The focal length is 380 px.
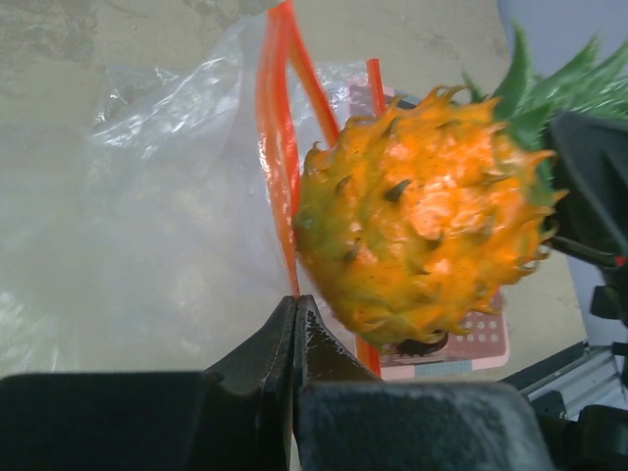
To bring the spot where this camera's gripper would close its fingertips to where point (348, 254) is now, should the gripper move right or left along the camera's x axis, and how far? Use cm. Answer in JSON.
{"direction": "right", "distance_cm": 1.8}

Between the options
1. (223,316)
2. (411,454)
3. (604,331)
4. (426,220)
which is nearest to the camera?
(411,454)

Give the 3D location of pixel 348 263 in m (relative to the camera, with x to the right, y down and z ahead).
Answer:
(0.010, 0.008, 0.130)

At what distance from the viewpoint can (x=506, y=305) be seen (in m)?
0.568

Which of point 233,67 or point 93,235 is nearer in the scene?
point 93,235

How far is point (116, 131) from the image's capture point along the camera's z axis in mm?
339

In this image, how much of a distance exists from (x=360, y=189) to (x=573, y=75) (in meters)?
0.127

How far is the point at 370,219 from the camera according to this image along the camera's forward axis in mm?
128

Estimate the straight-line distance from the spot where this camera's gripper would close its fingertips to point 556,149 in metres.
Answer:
0.135

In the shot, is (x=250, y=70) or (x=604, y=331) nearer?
(x=250, y=70)

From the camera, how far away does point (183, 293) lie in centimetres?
33.9

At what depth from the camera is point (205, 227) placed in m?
0.362

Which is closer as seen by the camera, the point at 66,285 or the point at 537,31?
the point at 66,285

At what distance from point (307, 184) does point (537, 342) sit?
592mm

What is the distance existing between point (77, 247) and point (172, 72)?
19.4cm

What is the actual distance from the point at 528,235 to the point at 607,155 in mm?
85

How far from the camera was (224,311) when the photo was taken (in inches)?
13.94

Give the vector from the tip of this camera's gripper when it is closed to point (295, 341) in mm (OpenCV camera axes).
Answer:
(2, 1, -52)

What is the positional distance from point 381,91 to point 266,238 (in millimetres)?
186

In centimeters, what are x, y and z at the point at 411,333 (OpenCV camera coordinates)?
(3.3, 3.4, 13.7)

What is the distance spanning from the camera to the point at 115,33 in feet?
1.169

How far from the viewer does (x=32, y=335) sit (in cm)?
28.0

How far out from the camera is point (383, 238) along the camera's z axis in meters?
0.127

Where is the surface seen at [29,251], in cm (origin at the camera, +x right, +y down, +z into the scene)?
(-22.2, 1.0, 28.9)

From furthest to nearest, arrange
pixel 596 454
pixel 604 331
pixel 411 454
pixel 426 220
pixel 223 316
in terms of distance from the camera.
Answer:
pixel 604 331
pixel 596 454
pixel 223 316
pixel 426 220
pixel 411 454

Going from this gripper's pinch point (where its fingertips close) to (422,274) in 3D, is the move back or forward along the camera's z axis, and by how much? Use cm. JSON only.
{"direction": "back", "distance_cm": 2.1}

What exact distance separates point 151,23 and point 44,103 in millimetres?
135
